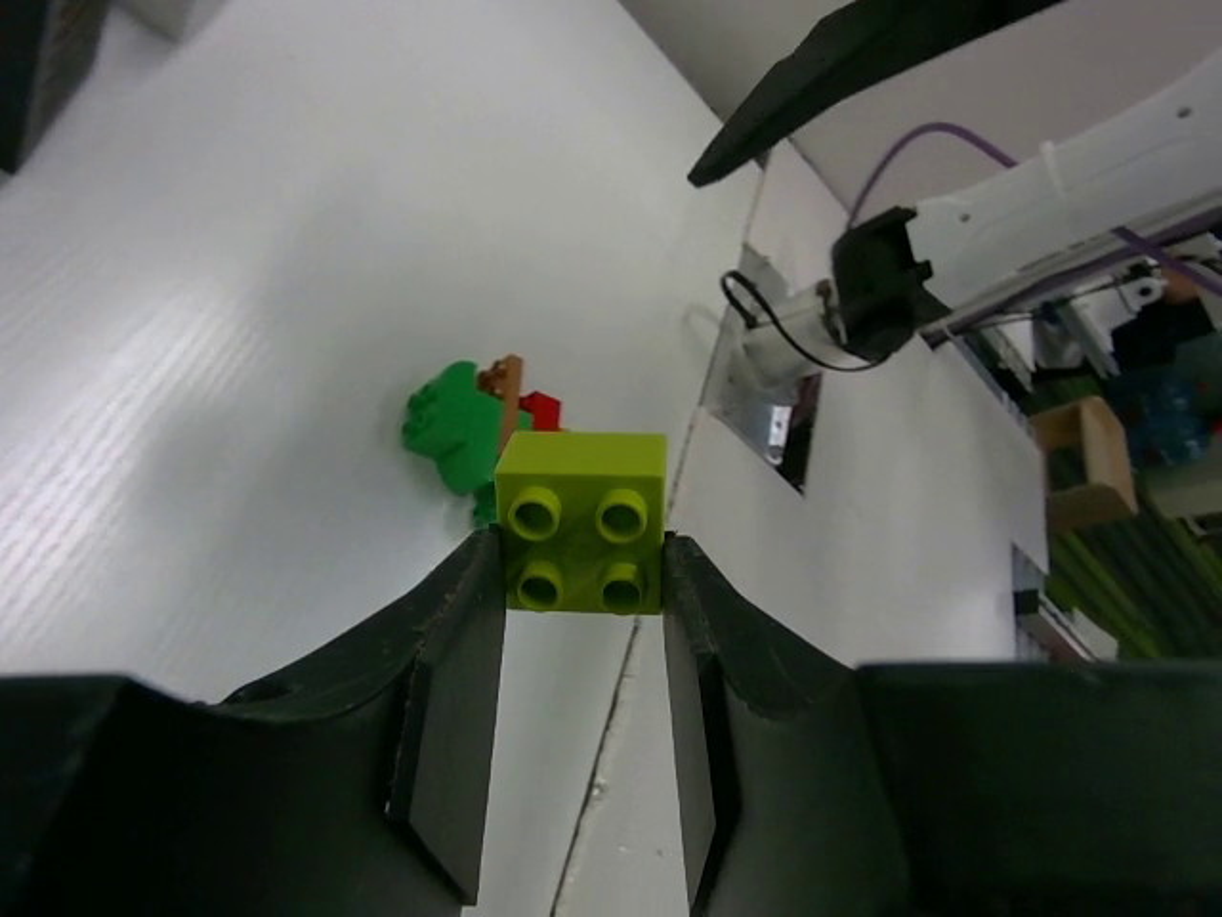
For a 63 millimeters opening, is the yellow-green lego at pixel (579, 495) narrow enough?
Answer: Yes
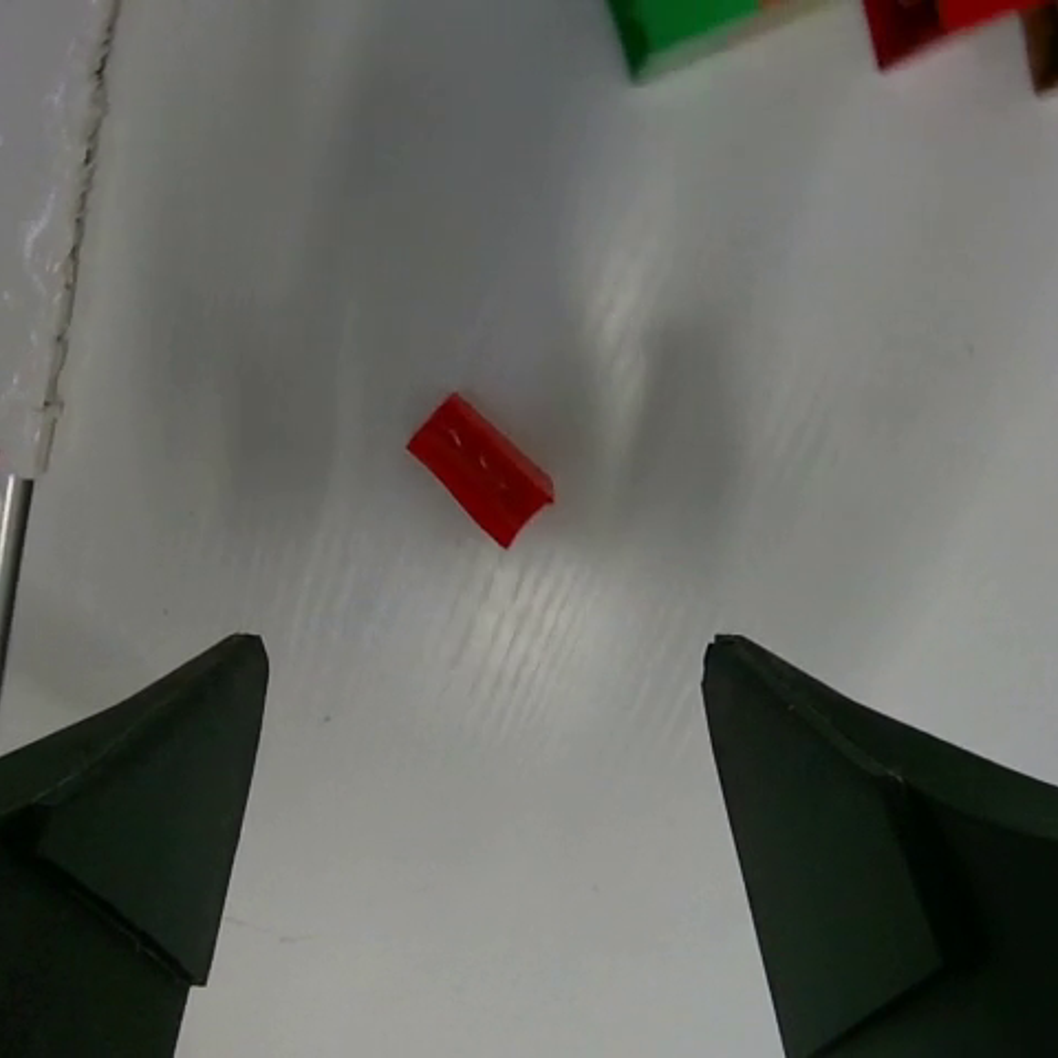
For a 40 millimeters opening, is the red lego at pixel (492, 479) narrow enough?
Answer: Yes
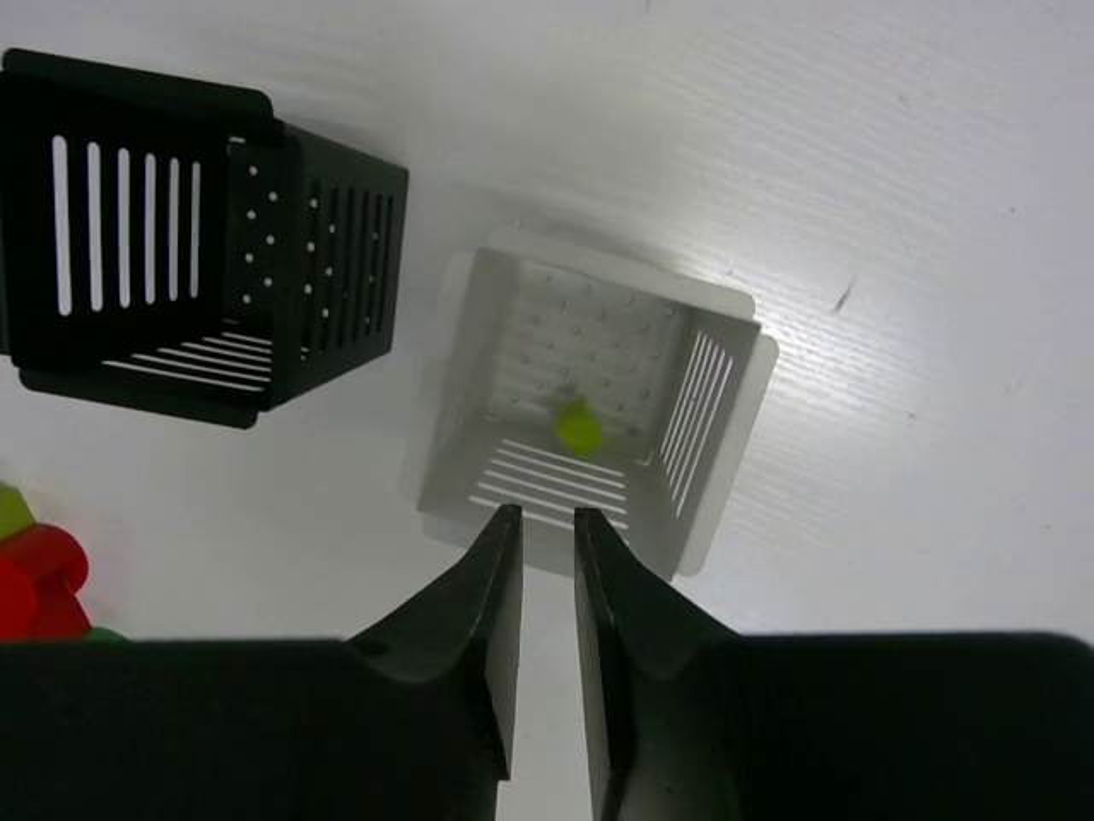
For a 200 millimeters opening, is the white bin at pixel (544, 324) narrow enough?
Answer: Yes
